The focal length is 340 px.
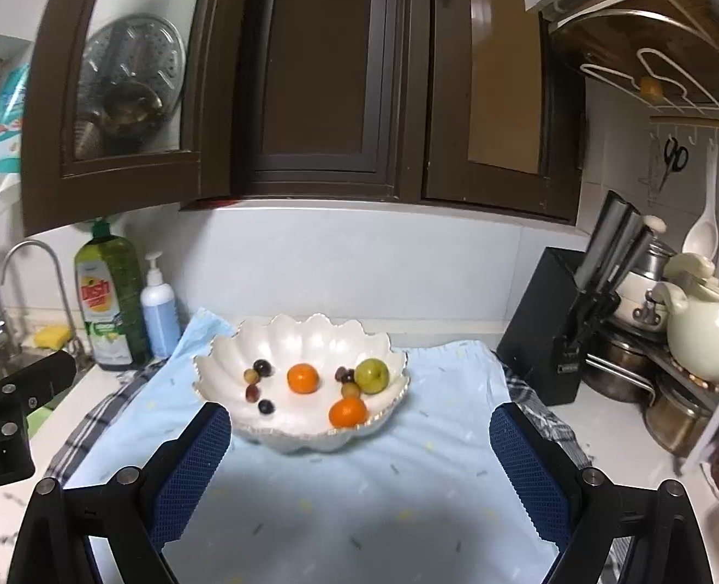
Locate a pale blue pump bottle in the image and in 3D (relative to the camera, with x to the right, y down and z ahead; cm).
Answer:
(158, 313), at (-32.1, 3.2, 46.9)

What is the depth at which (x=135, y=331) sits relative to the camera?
1.508ft

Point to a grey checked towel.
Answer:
(82, 433)

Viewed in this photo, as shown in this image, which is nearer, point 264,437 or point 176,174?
point 264,437

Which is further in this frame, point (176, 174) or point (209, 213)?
point (209, 213)

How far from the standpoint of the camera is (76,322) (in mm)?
532

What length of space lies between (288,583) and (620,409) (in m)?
0.557

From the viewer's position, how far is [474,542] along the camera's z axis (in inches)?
9.44

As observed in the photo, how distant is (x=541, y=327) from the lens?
0.448 m

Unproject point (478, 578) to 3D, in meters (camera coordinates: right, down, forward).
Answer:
(0.105, 0.250, 0.201)

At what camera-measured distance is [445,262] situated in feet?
1.818

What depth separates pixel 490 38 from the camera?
479mm

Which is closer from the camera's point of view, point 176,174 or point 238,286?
point 176,174

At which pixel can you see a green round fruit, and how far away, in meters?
(372, 376), 0.436 meters

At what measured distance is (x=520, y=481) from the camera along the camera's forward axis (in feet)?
0.270

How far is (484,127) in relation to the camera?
0.544 meters

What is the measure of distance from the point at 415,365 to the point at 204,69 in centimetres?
57.8

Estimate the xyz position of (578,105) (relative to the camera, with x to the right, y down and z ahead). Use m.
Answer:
(0.459, -0.401, 0.517)

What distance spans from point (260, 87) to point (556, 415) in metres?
0.784

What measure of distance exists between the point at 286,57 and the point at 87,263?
1.720ft
